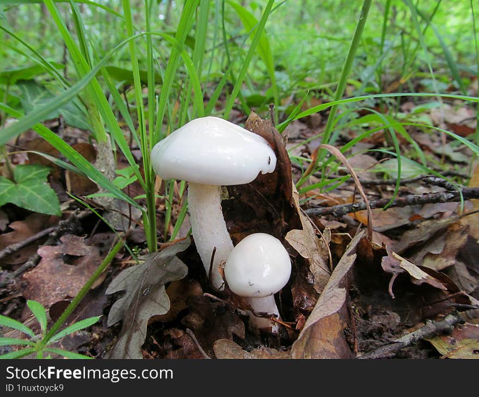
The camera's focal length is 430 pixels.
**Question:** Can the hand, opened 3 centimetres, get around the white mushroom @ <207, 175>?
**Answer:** no

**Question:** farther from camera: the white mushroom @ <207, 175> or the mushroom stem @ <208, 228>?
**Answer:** the mushroom stem

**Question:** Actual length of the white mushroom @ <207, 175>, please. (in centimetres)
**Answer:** about 7.4 centimetres

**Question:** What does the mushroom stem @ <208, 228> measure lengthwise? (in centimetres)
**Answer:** about 5.4 centimetres

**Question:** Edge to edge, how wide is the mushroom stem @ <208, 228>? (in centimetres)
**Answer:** about 1.7 centimetres

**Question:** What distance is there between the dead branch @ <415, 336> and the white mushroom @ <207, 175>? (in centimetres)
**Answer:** about 12.1 centimetres

